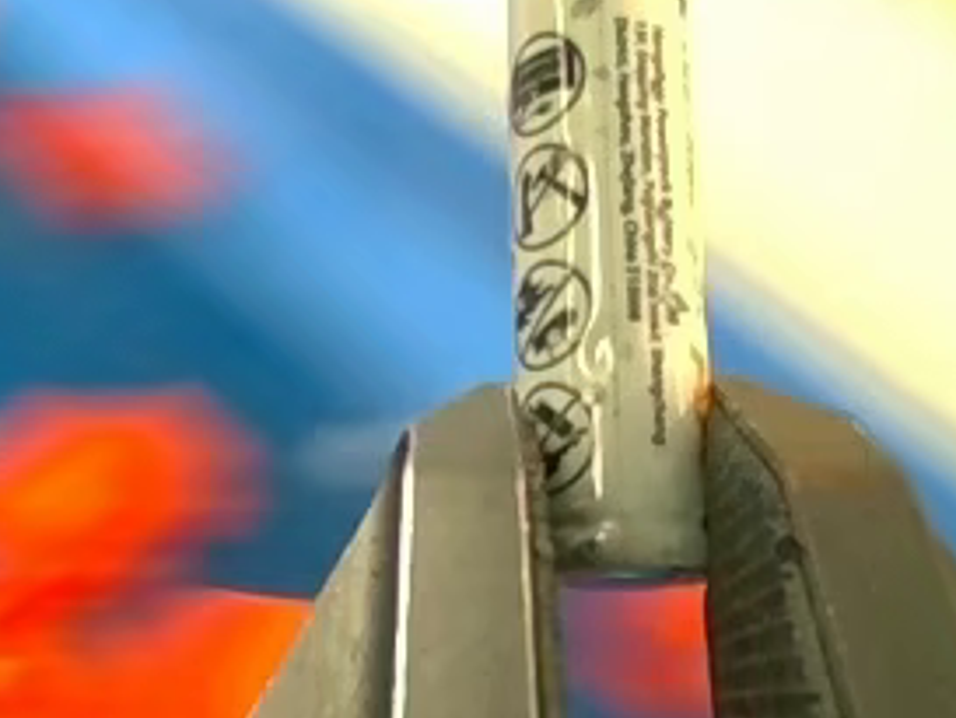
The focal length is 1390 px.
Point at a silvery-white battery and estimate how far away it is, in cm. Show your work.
Position in the image: (611, 253)
Edge pixels: (516, 255), (702, 249)
Size in pixels = sqrt((702 - 516)^2 + (255 - 249)^2) = 186 px
True size: about 1.3 cm
Distance = focal length * true size / size in pixels = 1390 * 1.3 / 186 = 9.7 cm
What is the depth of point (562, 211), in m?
0.101
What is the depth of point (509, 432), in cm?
8.7
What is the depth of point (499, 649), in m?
0.067
